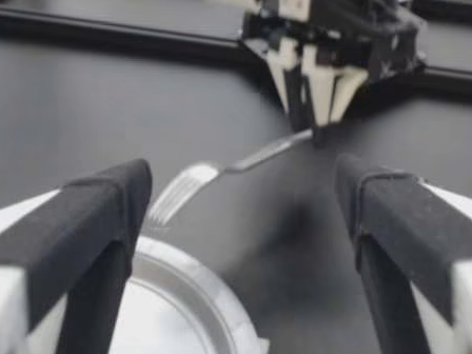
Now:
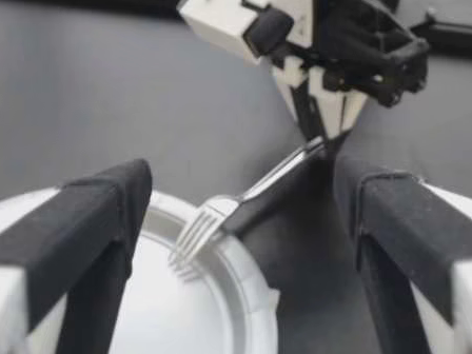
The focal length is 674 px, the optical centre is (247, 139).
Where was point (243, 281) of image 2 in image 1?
[234, 331]
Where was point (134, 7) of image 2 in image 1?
[130, 50]
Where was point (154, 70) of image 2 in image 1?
[148, 113]
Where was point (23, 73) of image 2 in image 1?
[19, 115]
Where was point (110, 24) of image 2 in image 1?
[105, 67]
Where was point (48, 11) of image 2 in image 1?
[46, 52]
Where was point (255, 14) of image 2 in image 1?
moved
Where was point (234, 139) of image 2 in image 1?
[226, 184]
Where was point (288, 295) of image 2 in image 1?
[276, 344]
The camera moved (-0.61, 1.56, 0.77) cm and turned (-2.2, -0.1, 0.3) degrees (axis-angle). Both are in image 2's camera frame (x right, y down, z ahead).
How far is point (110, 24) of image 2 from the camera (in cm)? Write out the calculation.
Match in image 1: (105, 67)
Lens distortion: small
Without the rotation = (105, 67) rotated by (2.2, 0.1, -0.3) degrees = (105, 41)
Shift in y = 41 - 24 = 17 px
Pixels from centre = 41 - 139 = -98 px
Depth = (focal length × move down - pixels from centre × move ahead) / shift = (674 × 1.56 - (-98) × 0.77) / 17 = (1051.44 - (-75.46)) / 17 = 1126.9 / 17 = 66.3 cm
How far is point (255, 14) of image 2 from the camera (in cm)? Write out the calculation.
Match in image 1: it moved, so can't triangulate
Depth by eye ≈ 40.5 cm
